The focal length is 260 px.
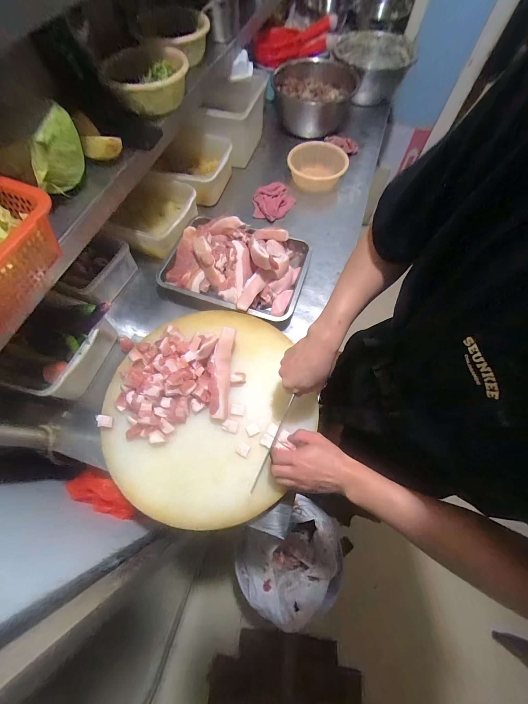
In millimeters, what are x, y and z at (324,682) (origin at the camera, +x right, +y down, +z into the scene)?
(231, 1255, 980)

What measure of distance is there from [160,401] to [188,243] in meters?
0.401

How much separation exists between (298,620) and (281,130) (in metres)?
1.575

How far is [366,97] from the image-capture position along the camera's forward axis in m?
1.045

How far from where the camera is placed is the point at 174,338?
52.3 cm

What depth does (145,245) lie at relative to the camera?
663 mm

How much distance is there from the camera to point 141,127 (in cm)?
57.6

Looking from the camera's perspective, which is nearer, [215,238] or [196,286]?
[196,286]

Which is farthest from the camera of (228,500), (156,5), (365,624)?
(365,624)

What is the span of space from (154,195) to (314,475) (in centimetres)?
78.2

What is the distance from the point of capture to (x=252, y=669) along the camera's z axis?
962mm

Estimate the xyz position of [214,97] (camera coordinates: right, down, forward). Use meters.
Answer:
(-0.154, -0.787, 0.799)

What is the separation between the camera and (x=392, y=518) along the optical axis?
13.91 inches

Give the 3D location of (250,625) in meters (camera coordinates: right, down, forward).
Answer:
(-0.052, 1.078, 1.018)

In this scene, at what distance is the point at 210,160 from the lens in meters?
0.845

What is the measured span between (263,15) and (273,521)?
170.6cm

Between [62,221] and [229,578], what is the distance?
140.3 centimetres

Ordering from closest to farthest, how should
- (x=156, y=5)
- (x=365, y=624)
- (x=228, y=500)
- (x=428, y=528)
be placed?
(x=428, y=528) < (x=228, y=500) < (x=156, y=5) < (x=365, y=624)

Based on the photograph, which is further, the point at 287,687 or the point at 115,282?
the point at 287,687

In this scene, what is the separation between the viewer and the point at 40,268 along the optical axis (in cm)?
37.0

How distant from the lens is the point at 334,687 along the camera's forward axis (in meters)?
0.975

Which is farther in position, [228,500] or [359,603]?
[359,603]

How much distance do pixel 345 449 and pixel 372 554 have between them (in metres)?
1.182
